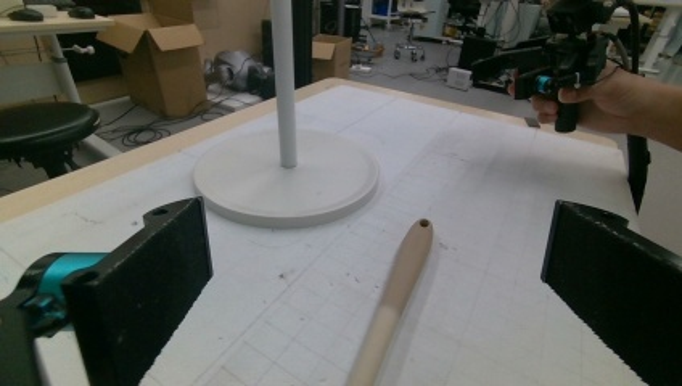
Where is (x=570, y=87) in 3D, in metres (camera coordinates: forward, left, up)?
(0.355, -0.235, 0.108)

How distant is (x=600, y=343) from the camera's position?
0.240 metres

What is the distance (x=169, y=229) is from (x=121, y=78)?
2.770 m

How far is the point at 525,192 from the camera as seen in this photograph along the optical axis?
41.0cm

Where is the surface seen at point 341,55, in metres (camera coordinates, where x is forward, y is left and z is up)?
(2.733, -0.003, 1.080)

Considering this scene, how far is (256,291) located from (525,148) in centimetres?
44.7

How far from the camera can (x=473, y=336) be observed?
23.9 centimetres

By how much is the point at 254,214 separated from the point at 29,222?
0.654 feet

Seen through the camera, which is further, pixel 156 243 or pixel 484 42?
pixel 484 42

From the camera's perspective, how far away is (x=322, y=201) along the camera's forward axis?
347 millimetres

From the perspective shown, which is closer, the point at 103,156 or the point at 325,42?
the point at 103,156

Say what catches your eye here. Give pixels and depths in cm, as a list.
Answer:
- handle [398, 296]: 24.7 cm

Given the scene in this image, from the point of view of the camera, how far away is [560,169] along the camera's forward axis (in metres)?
0.467

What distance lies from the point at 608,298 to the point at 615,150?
60.2 cm

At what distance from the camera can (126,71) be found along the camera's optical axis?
2.171 metres

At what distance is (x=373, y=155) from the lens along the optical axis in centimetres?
45.7

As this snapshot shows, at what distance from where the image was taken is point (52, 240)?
0.957 feet

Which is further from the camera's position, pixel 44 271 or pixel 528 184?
pixel 528 184
